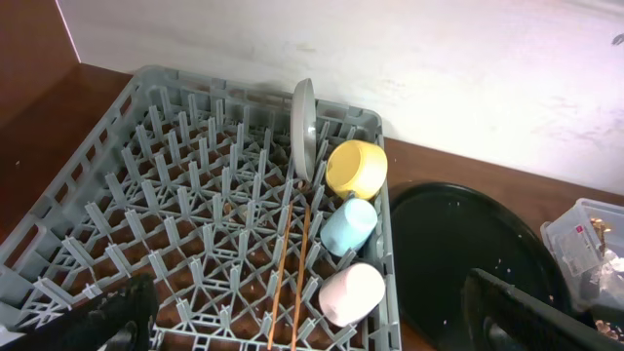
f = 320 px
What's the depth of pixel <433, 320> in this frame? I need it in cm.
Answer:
50.8 cm from the camera.
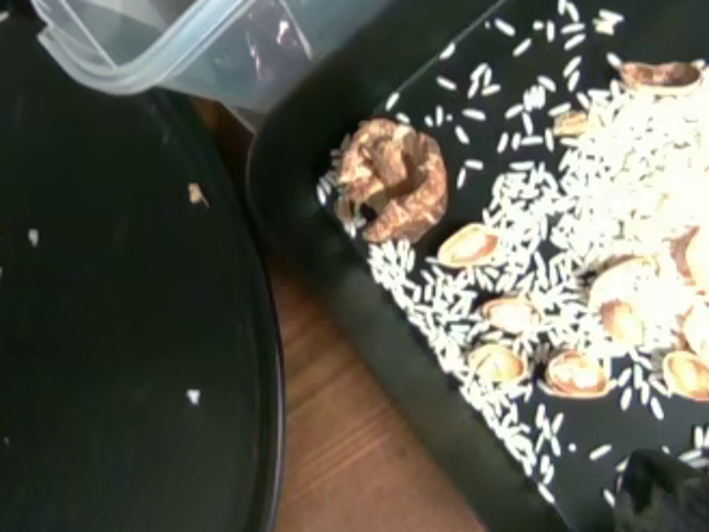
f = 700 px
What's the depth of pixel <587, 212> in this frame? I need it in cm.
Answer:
23.2 cm from the camera.
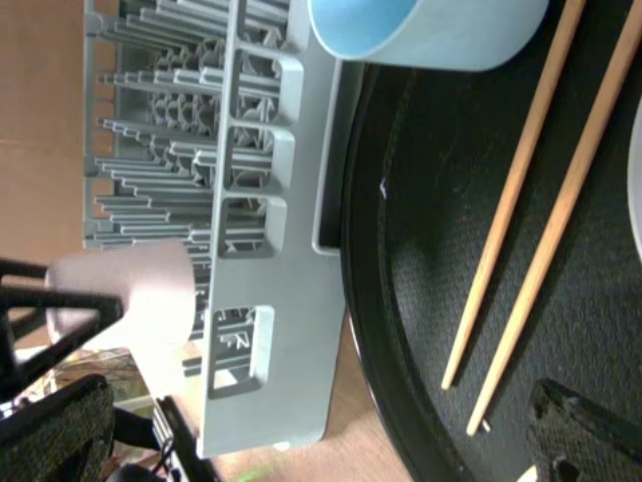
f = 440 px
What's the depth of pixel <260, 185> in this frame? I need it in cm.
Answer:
26.5 cm from the camera.
